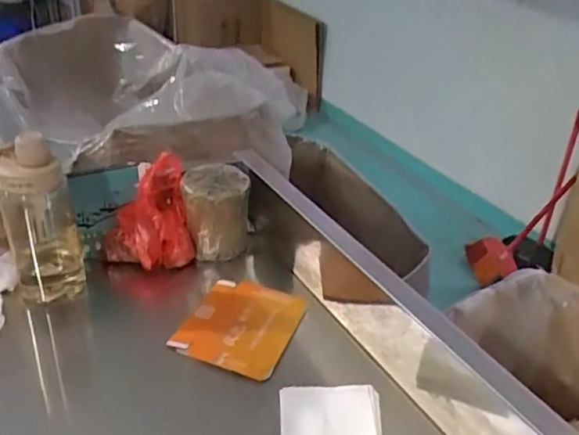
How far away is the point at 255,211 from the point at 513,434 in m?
0.457

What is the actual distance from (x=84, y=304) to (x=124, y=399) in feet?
0.477

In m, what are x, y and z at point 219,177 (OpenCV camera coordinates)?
(-0.095, -0.054, 0.785)

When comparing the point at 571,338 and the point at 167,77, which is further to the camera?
the point at 167,77

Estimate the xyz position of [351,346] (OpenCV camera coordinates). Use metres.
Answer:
(0.072, 0.148, 0.666)

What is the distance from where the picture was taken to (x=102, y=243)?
0.804 meters

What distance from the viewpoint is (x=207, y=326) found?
707mm

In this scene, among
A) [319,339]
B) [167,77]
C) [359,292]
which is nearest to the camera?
[319,339]

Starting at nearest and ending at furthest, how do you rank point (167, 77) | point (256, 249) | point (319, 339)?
point (319, 339) → point (256, 249) → point (167, 77)

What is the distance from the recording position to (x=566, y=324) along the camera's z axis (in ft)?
3.219

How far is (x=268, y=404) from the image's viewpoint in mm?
616

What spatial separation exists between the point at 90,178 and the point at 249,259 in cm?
24.7

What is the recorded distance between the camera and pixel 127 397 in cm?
67.2

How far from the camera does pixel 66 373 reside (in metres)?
0.720

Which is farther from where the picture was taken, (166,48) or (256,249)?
(166,48)

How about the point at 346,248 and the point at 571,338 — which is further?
the point at 571,338

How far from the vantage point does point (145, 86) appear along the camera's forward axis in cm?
119.7

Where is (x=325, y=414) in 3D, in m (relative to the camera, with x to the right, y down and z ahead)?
(0.037, 0.201, 0.590)

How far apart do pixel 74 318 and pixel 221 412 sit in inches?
9.73

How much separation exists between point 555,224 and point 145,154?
5.603ft

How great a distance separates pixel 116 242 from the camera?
780mm

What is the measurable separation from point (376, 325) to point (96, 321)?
1.167ft

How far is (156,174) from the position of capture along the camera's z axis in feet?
2.670
